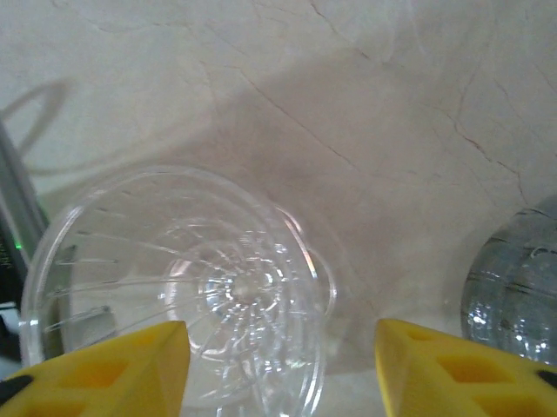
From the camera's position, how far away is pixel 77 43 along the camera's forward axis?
22.9 cm

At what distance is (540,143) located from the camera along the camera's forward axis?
15.4cm

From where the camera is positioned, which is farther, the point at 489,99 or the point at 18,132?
the point at 18,132

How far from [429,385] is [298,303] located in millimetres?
114

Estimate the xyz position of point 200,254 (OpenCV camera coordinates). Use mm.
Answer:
(-41, 25, 191)

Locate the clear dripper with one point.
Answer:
[183,287]

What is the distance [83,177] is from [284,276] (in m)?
0.145

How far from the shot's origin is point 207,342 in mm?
187

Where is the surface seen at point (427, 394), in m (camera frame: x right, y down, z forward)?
(0.029, 0.035, 0.064)

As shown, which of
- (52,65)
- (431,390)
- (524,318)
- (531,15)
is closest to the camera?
(431,390)

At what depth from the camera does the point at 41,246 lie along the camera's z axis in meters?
0.217

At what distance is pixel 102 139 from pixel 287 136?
4.79 inches

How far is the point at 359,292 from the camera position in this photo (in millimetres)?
169

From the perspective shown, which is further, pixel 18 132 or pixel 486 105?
pixel 18 132

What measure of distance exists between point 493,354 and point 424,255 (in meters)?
0.098

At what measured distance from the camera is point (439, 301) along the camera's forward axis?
0.525ft

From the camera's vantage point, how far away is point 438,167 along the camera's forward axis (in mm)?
165

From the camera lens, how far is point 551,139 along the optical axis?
0.502 feet
